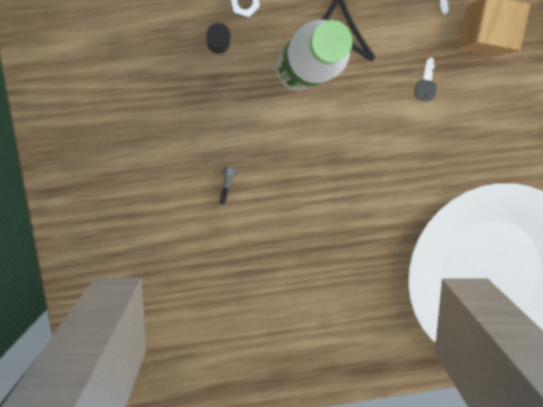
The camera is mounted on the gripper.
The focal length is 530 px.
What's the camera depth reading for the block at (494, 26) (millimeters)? around 521 mm
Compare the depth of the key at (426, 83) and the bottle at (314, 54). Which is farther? the key
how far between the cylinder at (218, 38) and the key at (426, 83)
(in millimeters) around 224 mm
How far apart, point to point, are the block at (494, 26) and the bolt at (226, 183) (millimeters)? around 304 mm
